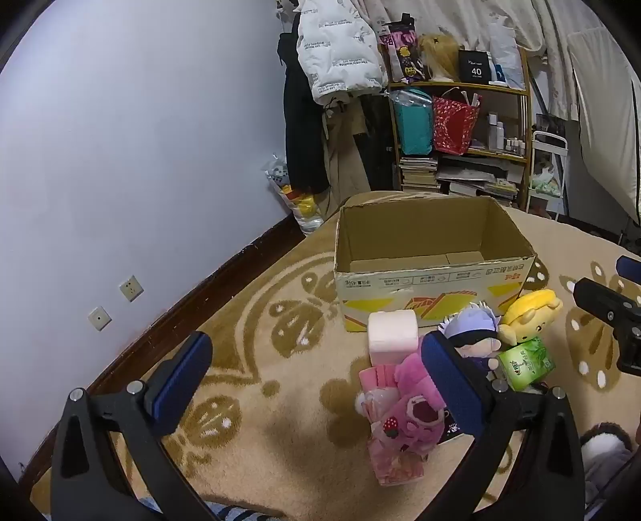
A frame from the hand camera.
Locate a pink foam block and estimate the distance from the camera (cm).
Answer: (x=392, y=332), 22.7cm
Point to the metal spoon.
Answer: I can't find the metal spoon in this picture.
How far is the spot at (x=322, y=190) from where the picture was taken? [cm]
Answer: 120.7cm
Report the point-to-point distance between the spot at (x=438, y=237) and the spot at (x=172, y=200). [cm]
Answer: 99.7cm
